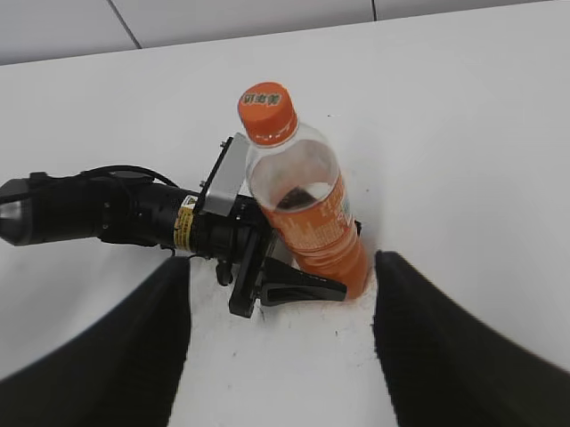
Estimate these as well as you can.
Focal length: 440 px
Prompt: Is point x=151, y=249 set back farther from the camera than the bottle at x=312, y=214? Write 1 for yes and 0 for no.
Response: 1

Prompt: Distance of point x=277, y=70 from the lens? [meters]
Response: 0.609 m

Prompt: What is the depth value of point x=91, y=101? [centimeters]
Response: 69.4 cm

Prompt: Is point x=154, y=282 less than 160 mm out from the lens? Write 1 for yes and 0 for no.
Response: 1

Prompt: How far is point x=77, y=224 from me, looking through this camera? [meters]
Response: 0.371 m

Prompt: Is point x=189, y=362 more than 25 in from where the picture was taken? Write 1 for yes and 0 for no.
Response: 0

